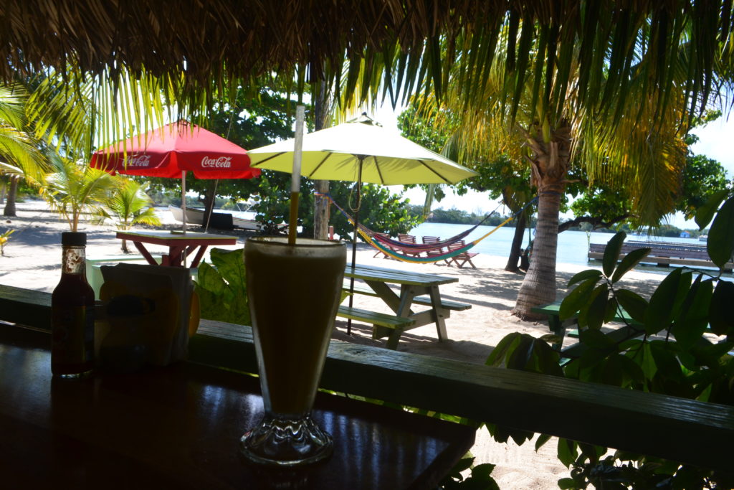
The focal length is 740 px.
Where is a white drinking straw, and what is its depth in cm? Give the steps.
Location: (297, 175)
Edge pixels: (291, 244), (301, 105)
Apparent span = √((301 − 291)² + (244 − 105)²) = 139 px
True span ≈ 12.0 cm
Depth = focal length × true span ÷ apparent span = 740 × 12.0 ÷ 139 = 63.9 cm
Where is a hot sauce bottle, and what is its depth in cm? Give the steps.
Location: (72, 312)
Edge pixels: (71, 377), (74, 233)
Apparent span = √((74 − 71)² + (377 − 233)²) = 144 px
True span ≈ 15.3 cm
Depth = focal length × true span ÷ apparent span = 740 × 15.3 ÷ 144 = 78.6 cm
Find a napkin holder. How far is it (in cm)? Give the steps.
Location: (145, 316)
Edge pixels: (114, 370), (172, 267)
Apparent span = √((172 − 114)² + (370 − 267)²) = 118 px
True span ≈ 13.0 cm
Depth = focal length × true span ÷ apparent span = 740 × 13.0 ÷ 118 = 81.5 cm
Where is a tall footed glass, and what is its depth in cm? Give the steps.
Location: (291, 342)
Edge pixels: (286, 465), (299, 239)
Apparent span = √((299 − 286)² + (465 − 239)²) = 226 px
True span ≈ 19.0 cm
Depth = focal length × true span ÷ apparent span = 740 × 19.0 ÷ 226 = 62.2 cm
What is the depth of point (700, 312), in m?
0.820
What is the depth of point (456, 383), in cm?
72.3
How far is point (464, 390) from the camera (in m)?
0.721
